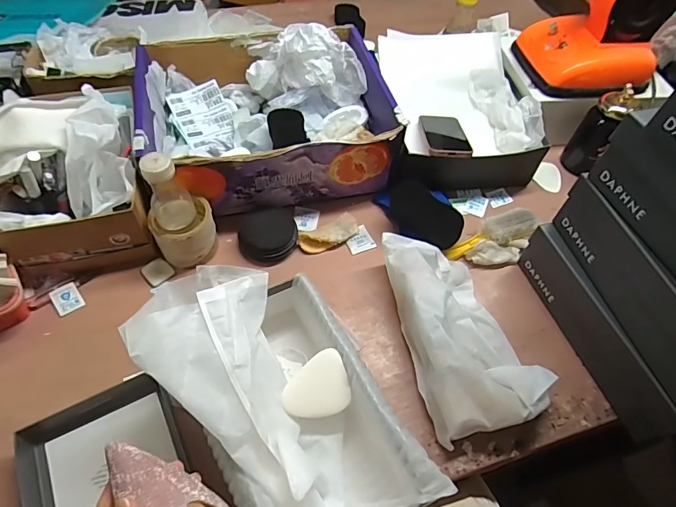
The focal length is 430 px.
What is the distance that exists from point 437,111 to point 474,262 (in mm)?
332

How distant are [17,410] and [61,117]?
397 mm

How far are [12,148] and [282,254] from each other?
39.6 cm

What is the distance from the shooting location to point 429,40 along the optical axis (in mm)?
850

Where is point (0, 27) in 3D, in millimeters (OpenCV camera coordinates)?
(-771, -516, 986)

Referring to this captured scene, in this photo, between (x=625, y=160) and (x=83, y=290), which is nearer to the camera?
(x=625, y=160)

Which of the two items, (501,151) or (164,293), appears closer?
(164,293)

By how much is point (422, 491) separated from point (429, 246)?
1.115ft

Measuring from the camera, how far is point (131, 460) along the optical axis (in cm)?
30.3

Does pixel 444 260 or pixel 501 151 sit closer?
pixel 444 260

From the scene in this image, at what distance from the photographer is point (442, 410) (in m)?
0.519

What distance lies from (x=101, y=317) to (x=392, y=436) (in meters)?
0.452

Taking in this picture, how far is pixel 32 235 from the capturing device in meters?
0.591

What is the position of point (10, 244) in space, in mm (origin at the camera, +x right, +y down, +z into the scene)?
(-441, -13, 582)

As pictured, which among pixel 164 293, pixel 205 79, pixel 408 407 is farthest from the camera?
pixel 205 79

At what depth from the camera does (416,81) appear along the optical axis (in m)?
0.857

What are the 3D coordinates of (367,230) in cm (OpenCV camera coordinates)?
(5.0, -3.9, 73.2)

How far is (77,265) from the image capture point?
640 mm

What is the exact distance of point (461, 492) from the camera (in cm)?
55.8

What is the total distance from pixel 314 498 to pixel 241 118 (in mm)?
644

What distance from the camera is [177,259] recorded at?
26.12 inches

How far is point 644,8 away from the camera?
0.709 m

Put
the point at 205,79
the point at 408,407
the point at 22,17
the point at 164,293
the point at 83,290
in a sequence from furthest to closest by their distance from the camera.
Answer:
the point at 22,17 → the point at 205,79 → the point at 83,290 → the point at 408,407 → the point at 164,293
